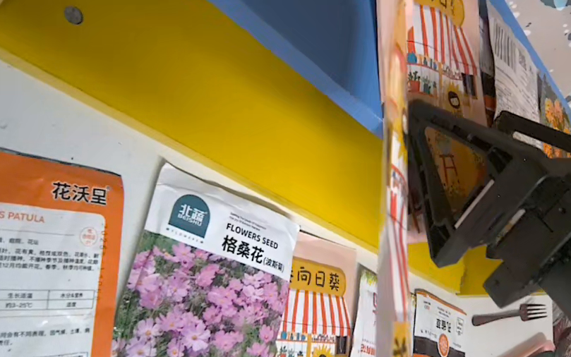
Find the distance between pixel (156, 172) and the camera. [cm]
31.6 centimeters
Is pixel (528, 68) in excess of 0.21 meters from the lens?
yes
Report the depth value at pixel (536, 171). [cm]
17.7 centimeters
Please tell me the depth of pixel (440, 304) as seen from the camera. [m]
0.501 meters
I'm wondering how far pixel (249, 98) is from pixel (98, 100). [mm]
106 millimeters
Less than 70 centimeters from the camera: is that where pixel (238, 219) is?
yes
